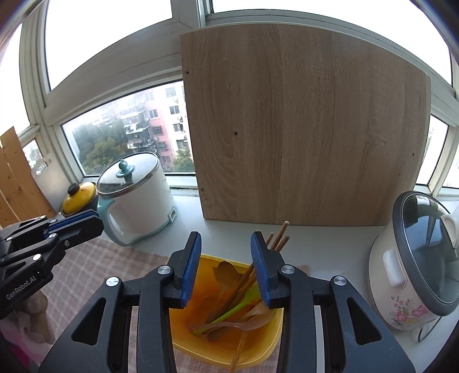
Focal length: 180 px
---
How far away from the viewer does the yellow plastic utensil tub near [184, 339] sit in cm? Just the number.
16.6
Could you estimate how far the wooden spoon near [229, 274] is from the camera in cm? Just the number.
20.3
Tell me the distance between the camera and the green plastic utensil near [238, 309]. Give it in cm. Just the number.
18.8
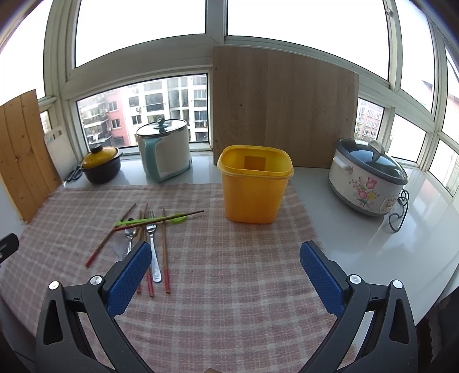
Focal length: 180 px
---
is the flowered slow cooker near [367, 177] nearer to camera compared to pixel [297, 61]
Yes.
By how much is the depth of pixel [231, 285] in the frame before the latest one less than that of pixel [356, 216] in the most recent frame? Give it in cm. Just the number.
18.0
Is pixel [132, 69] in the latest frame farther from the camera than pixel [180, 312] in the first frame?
Yes.
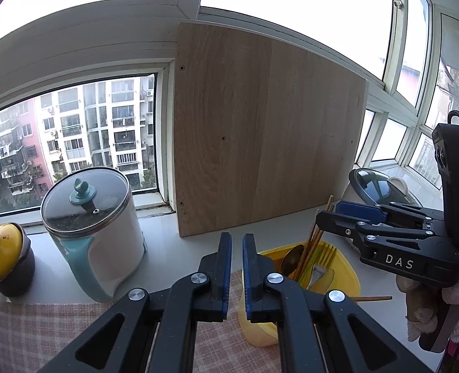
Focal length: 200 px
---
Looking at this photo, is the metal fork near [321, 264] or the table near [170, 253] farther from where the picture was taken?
table
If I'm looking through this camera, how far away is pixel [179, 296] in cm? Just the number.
6.6
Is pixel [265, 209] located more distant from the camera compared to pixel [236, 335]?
Yes.
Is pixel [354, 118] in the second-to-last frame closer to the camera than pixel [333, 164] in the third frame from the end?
No.
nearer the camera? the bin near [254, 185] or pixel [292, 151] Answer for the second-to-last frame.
bin near [254, 185]
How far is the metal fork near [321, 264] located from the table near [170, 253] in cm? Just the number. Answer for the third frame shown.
27.6
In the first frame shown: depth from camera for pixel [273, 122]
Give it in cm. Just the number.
27.6
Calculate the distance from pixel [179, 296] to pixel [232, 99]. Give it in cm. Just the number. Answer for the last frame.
32.1
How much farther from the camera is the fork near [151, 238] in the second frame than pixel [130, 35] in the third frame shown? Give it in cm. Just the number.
12.3
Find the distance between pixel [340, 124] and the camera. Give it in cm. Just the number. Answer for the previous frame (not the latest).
52.3
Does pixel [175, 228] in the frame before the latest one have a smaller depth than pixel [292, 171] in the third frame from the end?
No.
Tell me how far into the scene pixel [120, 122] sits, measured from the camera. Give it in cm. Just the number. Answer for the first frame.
45.1
